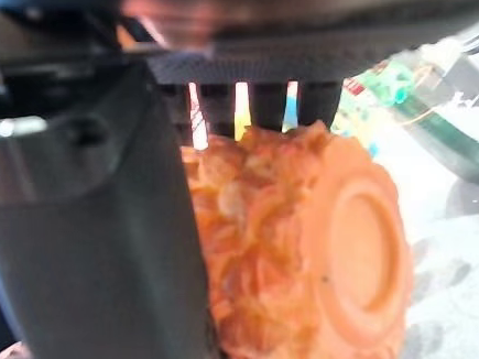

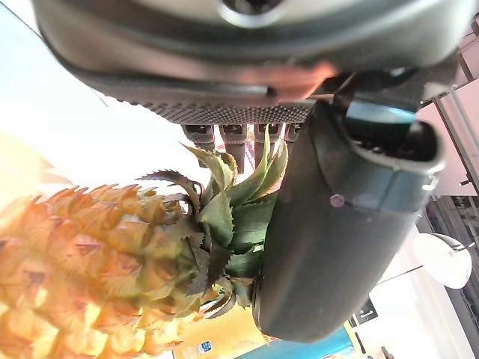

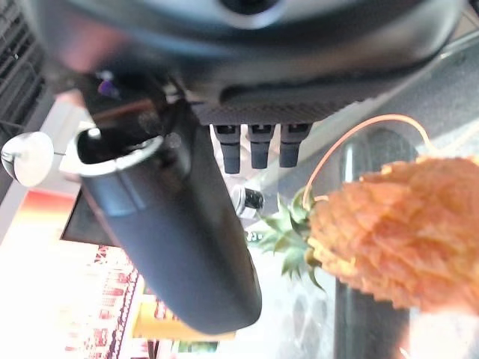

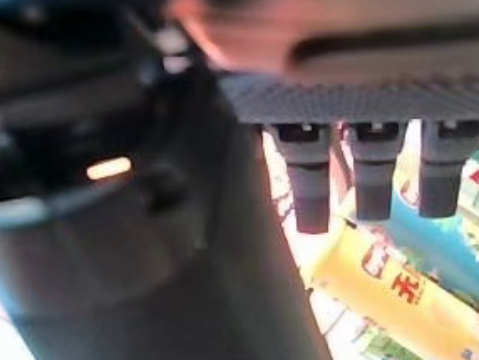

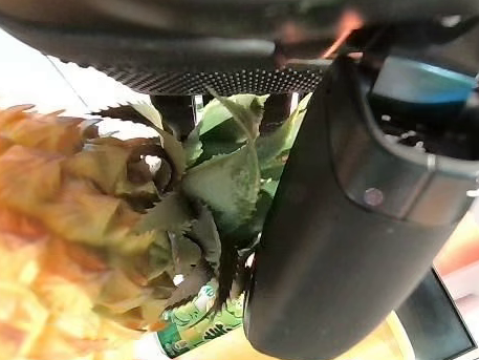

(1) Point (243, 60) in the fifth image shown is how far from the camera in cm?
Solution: 6.3 centimeters
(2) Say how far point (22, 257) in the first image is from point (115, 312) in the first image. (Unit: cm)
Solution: 1.7 centimeters
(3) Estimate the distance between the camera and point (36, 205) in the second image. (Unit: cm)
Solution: 9.8 centimeters
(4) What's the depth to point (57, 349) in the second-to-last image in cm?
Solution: 6.7 centimeters
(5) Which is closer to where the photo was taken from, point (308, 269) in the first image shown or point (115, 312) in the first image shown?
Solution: point (115, 312) in the first image shown
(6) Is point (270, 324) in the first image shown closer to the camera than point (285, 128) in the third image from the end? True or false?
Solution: true
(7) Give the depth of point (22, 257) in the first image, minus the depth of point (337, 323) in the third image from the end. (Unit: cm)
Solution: -21.0 centimeters
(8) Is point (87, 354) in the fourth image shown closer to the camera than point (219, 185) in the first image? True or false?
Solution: true
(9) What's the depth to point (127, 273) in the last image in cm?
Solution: 7.9 centimeters
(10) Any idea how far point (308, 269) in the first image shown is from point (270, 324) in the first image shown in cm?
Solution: 1.6 centimeters
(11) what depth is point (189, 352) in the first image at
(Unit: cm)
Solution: 6.8 centimeters
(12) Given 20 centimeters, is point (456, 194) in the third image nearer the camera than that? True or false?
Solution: true
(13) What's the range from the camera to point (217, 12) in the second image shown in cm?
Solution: 4.2 centimeters
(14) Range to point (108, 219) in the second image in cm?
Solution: 8.5 centimeters
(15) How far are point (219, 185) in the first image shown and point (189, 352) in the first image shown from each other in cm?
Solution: 4.1 centimeters
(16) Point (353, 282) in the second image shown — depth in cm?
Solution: 6.2 centimeters
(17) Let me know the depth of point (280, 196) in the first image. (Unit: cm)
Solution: 8.5 centimeters
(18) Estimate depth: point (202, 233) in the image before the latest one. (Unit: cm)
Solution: 6.2 centimeters
